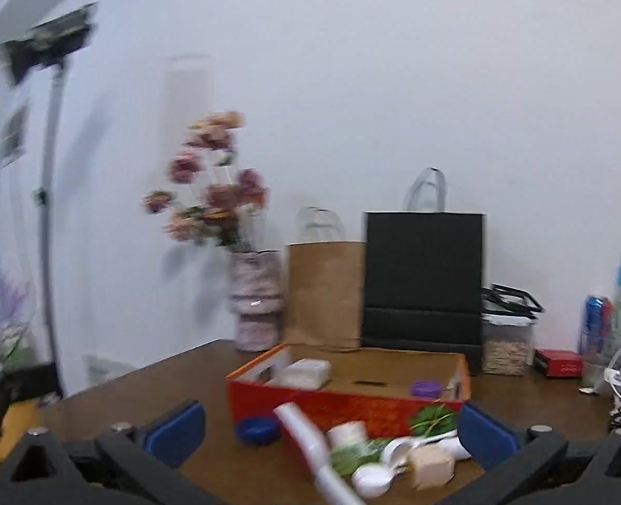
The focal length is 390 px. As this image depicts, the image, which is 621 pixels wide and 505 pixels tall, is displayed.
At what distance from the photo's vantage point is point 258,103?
102.7 cm

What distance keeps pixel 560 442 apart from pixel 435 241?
0.703 meters

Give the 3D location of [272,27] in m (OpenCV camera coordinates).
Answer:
(-0.120, -0.673, 1.010)

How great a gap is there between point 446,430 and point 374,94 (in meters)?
0.774

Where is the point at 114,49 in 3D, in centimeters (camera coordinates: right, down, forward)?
(-81.6, -87.7, 131.4)

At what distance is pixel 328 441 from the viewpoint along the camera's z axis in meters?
0.458

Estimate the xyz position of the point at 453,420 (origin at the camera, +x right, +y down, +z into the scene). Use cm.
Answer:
(17.3, 19.9, 41.4)

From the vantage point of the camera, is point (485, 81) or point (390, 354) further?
point (485, 81)

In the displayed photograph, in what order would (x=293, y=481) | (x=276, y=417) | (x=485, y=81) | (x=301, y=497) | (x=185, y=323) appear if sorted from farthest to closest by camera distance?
(x=185, y=323)
(x=485, y=81)
(x=276, y=417)
(x=293, y=481)
(x=301, y=497)

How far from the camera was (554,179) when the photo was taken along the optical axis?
0.729 metres

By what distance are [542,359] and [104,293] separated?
1.410 meters

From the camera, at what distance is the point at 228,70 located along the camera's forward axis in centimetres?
106.9

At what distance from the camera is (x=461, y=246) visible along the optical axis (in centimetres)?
72.0

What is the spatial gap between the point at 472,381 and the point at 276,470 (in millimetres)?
444

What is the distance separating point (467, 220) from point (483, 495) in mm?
725

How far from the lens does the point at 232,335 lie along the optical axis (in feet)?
3.525

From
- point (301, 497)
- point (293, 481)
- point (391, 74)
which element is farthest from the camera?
point (391, 74)

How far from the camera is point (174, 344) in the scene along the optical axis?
1.168m

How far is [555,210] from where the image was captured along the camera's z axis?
73.1 centimetres

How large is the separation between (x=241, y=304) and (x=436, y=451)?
628 millimetres

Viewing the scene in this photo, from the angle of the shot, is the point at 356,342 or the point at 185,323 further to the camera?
the point at 185,323

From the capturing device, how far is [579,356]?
66.2cm

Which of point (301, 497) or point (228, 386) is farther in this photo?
point (228, 386)
